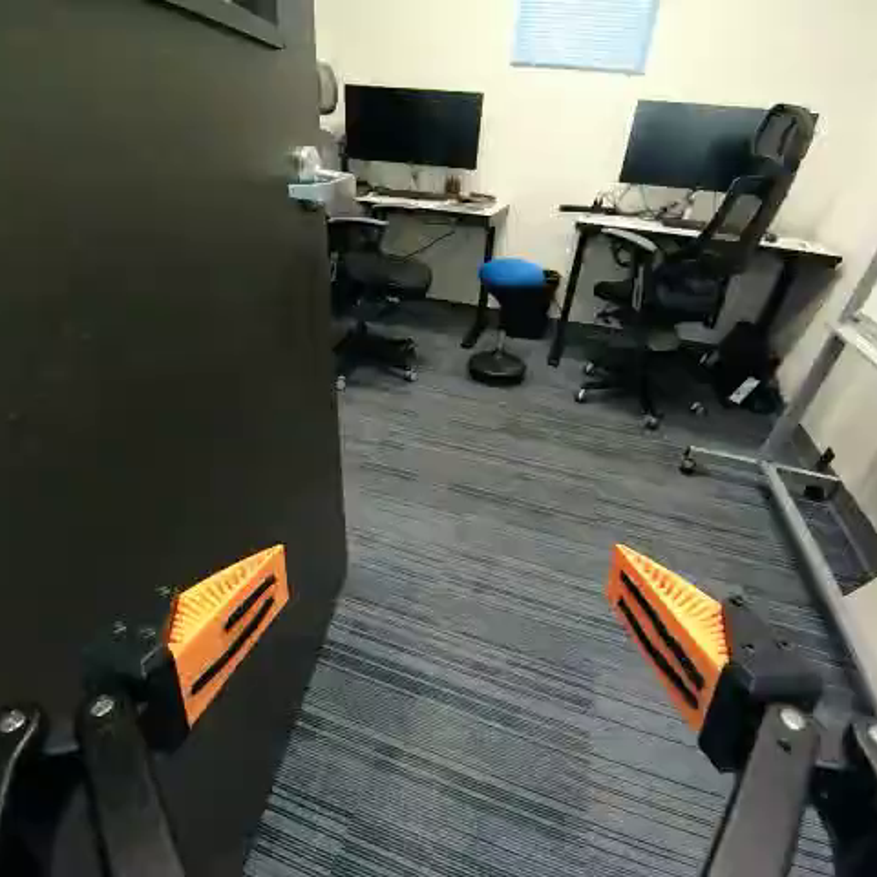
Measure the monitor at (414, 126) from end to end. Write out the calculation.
Actual size: about 79.3 cm
Edges: (346, 120), (479, 132)
Apparent size = sqrt((479 - 346)^2 + (132 - 120)^2) = 134 px
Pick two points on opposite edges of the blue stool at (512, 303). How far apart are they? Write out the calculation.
Actual size: about 61.1 cm
Edges: (503, 384), (518, 258)
Apparent size = sqrt((518 - 503)^2 + (384 - 258)^2) = 127 px
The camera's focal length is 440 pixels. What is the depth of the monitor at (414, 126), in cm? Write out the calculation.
Depth = focal length * actual size / apparent size = 440 * 79.3 / 134 = 260.4 cm
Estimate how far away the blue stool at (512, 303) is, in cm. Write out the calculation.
Depth = focal length * actual size / apparent size = 440 * 61.1 / 127 = 211.7 cm
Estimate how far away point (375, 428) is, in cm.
194.3
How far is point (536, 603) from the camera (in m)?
1.261
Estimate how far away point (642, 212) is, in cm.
254.1
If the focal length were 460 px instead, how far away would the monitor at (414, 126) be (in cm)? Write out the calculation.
Depth = focal length * actual size / apparent size = 460 * 79.3 / 134 = 272.2 cm
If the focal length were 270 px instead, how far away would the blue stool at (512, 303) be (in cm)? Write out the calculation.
Depth = focal length * actual size / apparent size = 270 * 61.1 / 127 = 129.9 cm
